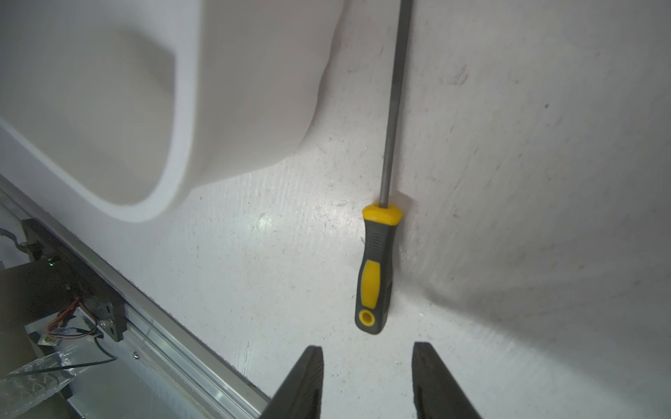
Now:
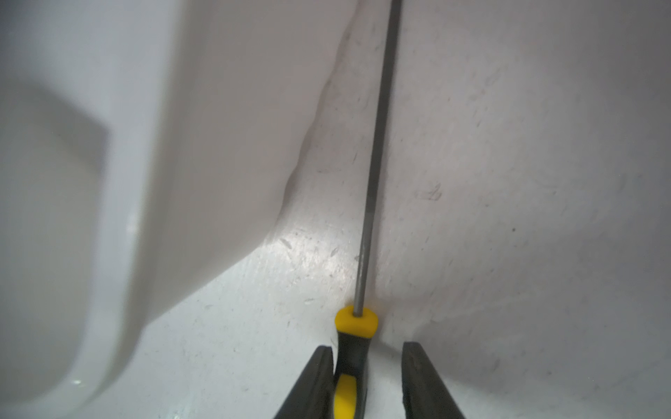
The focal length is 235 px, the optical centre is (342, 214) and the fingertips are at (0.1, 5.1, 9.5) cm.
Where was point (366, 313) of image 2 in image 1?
[391, 207]
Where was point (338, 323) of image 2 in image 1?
[365, 213]
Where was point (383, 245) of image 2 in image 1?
[408, 141]
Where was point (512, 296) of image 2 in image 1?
[542, 183]
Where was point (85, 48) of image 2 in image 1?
out of view
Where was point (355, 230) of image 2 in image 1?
[382, 127]
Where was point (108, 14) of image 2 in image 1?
out of view
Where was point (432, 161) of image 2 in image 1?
[458, 40]
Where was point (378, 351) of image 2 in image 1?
[403, 248]
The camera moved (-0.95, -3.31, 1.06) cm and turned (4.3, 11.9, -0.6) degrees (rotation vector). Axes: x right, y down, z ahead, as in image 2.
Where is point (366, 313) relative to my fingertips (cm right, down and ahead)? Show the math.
In image 1: (391, 207)
Lens distortion: small, but non-square pixels can throw off triangulation
Depth ≈ 9.8 cm
Right of the camera ≈ 1.0 cm
Down from the camera ≈ 3.9 cm
Offset = (right, down, depth) - fingertips = (1.0, 3.9, 9.8) - (0.1, 5.1, 9.5) = (0.9, -1.2, 0.3) cm
Would the fingertips close on that exact spot? maybe
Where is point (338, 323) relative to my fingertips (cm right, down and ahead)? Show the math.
In image 1: (365, 213)
Lens distortion: small, but non-square pixels can throw off triangulation
Depth ≈ 9.6 cm
Right of the camera ≈ -0.2 cm
Down from the camera ≈ 4.1 cm
Offset = (right, down, depth) - fingertips = (-0.2, 4.1, 9.6) - (0.1, 5.1, 9.5) = (-0.3, -1.0, 0.1) cm
Would the fingertips close on that exact spot? yes
